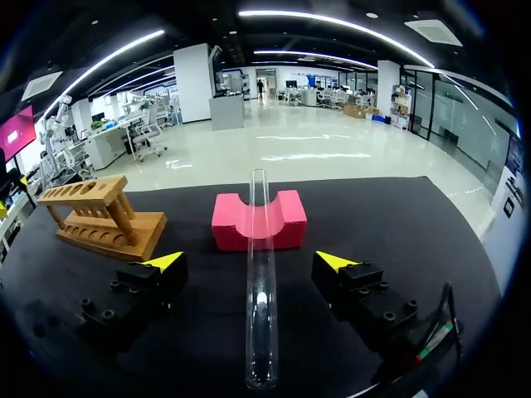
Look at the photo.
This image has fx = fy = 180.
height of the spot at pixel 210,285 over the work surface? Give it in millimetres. 0 mm
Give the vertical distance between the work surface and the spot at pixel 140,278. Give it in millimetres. 72 mm
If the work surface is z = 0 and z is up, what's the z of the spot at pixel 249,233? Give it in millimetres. 22 mm
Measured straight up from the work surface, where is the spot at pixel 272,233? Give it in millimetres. 20 mm
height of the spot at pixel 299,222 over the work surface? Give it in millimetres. 34 mm
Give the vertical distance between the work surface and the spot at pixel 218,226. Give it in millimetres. 35 mm
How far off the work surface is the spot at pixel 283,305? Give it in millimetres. 0 mm
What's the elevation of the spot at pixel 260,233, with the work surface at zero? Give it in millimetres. 20 mm
